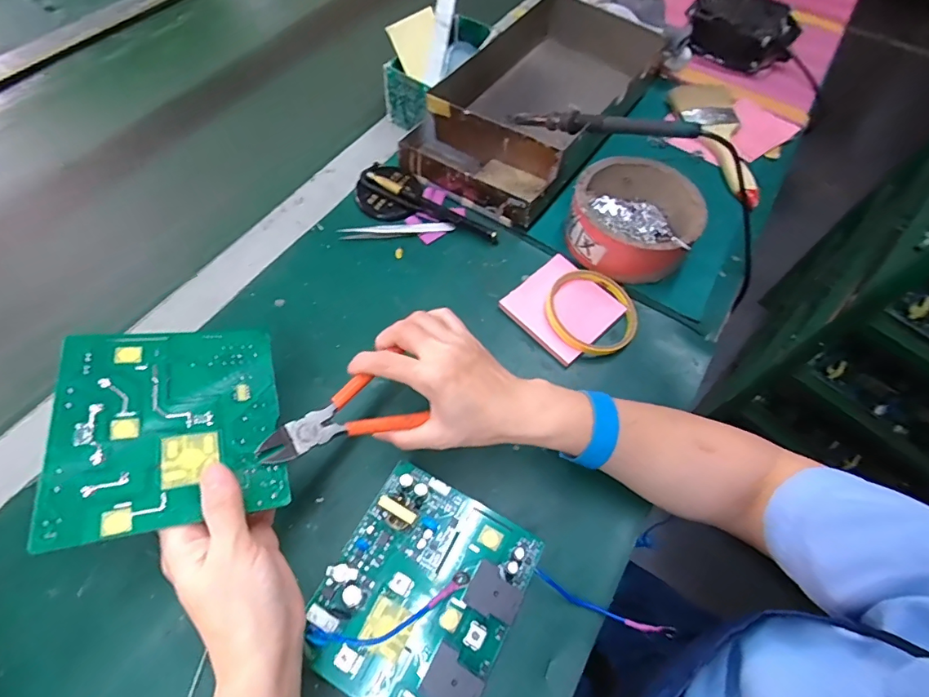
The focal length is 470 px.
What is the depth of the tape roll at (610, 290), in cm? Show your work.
Opposite edges: (545, 313), (637, 313)
Actual size ≈ 8.4 cm
Size in the image = 637 − 545 = 92 px
Distance from the camera = focal length × actual size ÷ size in the image = 470 × 8.4 ÷ 92 = 42.9 cm
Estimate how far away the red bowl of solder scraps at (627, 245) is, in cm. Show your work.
Opposite edges: (566, 222), (707, 221)
Actual size ≈ 14.0 cm
Size in the image = √((707 − 566)² + (222 − 221)²) = 141 px
Distance from the camera = focal length × actual size ÷ size in the image = 470 × 14.0 ÷ 141 = 46.7 cm
